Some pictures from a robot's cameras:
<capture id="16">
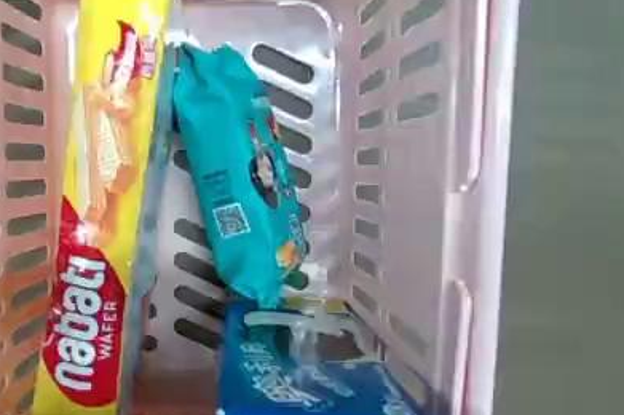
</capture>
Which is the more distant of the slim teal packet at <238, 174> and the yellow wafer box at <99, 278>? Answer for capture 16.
The slim teal packet
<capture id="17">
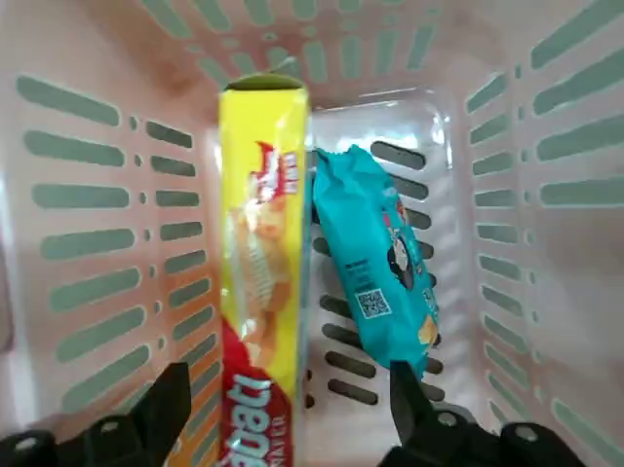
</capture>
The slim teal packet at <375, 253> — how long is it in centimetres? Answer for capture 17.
Around 12.2 cm
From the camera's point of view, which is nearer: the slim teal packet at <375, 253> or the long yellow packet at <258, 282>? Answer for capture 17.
The long yellow packet
